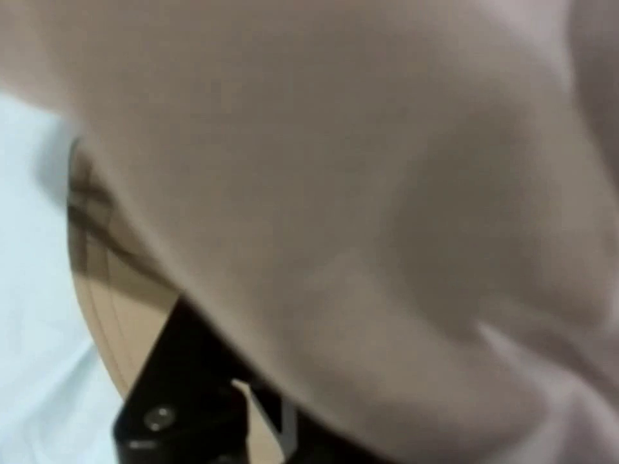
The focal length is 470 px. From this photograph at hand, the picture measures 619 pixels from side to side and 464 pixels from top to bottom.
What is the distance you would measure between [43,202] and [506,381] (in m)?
0.163

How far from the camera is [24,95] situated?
15.4 centimetres

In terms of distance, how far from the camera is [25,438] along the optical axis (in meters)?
0.230

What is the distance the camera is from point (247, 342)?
10.8cm

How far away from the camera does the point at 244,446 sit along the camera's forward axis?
3.57 inches

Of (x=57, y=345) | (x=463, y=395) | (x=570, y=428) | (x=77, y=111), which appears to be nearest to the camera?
(x=570, y=428)

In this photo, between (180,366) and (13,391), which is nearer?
(180,366)

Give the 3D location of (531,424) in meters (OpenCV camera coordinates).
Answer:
(0.036, 0.031, 0.077)

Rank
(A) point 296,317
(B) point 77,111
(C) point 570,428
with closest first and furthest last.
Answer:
(C) point 570,428 → (A) point 296,317 → (B) point 77,111

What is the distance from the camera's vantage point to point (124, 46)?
141 millimetres

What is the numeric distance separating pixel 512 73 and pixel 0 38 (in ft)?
0.527

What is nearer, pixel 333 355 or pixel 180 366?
pixel 180 366

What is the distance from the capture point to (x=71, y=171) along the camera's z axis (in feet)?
0.517

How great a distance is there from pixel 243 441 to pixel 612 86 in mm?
159

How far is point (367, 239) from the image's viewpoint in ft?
0.503

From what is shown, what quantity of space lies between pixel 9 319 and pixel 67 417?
0.060m

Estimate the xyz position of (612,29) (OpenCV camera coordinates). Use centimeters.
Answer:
(9.6, -6.4, 15.1)

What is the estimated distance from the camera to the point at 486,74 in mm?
151

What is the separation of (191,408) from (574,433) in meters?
0.065

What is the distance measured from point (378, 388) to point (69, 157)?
0.134 metres

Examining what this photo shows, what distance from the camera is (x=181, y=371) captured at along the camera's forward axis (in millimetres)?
98

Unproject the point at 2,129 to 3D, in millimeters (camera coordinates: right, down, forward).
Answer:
(-104, -35, 160)

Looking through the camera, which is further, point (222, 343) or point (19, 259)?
point (19, 259)
